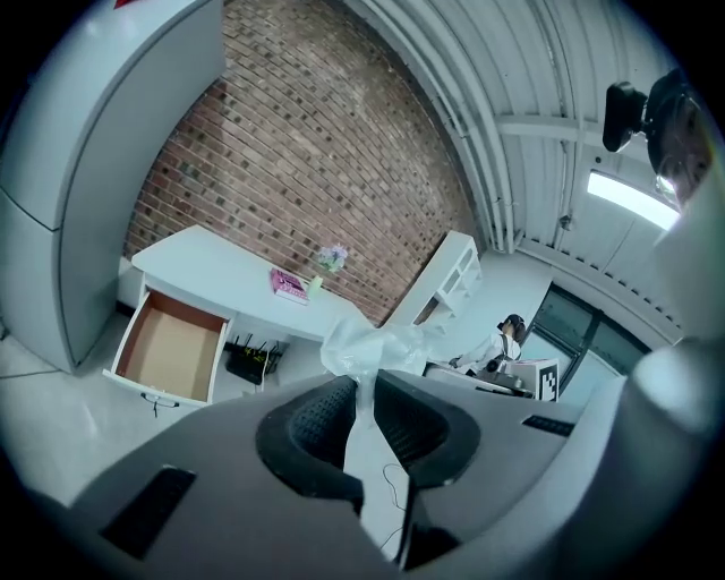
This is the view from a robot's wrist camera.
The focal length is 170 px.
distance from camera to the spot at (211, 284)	434 millimetres
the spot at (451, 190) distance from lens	1608 millimetres
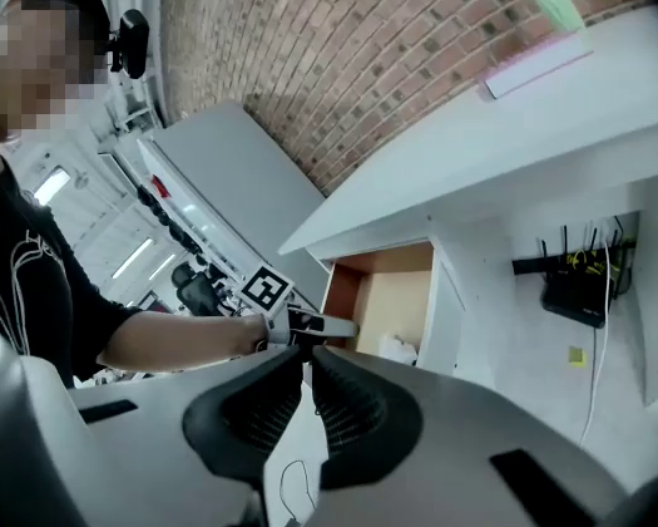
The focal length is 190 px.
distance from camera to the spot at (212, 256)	1173 millimetres
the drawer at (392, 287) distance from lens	463 millimetres
